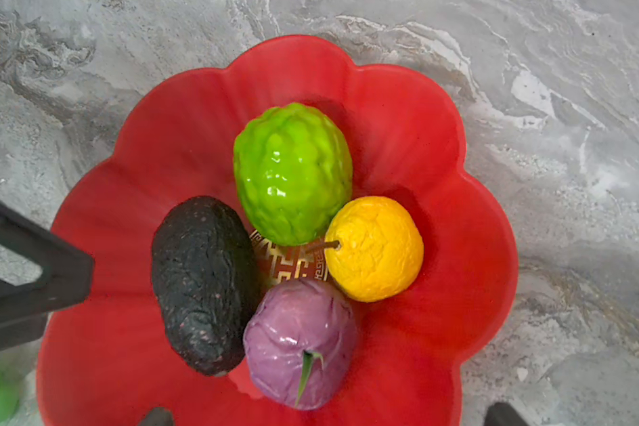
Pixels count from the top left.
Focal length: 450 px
Which image half, right or left, should the arm drop a lid in so it is on the other side from the part of the fruit bowl located at column 126, row 406? -> right
If the photo is trimmed a little at a time from the bottom, which of the bumpy lime-green ball or the purple round fruit located at column 299, row 343 gets cut off first? -> the purple round fruit
If you widened the canvas to add room next to the dark oval avocado on the side away from the small yellow fruit located at column 373, row 248, which edge would you extend, right or left? -> left
After rotating the image 180 degrees, would the bumpy lime-green ball be shown lower than the dark oval avocado? -> yes
Suppose you stand behind the camera facing the same way. Which shoulder, right or left, is the dark oval avocado closer to? -> left
